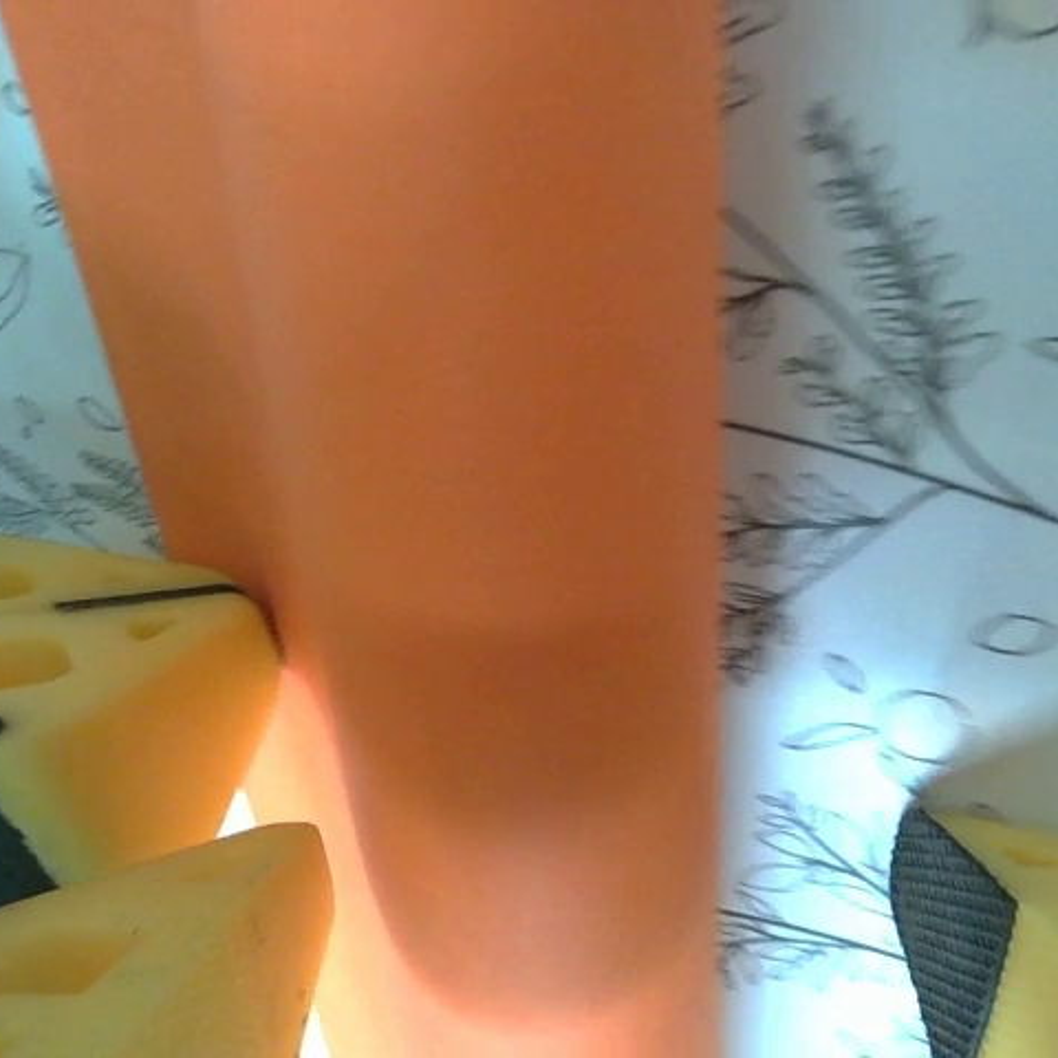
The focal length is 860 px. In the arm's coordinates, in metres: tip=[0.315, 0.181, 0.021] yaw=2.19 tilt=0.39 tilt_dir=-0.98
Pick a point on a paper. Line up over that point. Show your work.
Paper: at (1015, 219)
Where the gripper would land: (640, 816)
Error right in the image ≈ 0.029 m
Error up in the image ≈ 0.065 m
Image right, in the arm's axes = (cos(yaw), sin(yaw)) = (cos(2.19), sin(2.19)) = (-0.580, 0.814)
Image up, in the arm's axes = (-sin(yaw), cos(yaw)) = (-0.814, -0.580)
Move = error right × image right + error up × image up = 0.029 × (-0.580, 0.814) + 0.065 × (-0.814, -0.580) = (-0.070, -0.014) m
New position = tip + move = (0.315, 0.181) + (-0.070, -0.014) = (0.245, 0.167) m
Length of the move = √((-0.070)² + (-0.014)²) = 0.071 m
Lined up already (within 0.02 m)? 0.071 ≥ 0.02, so no
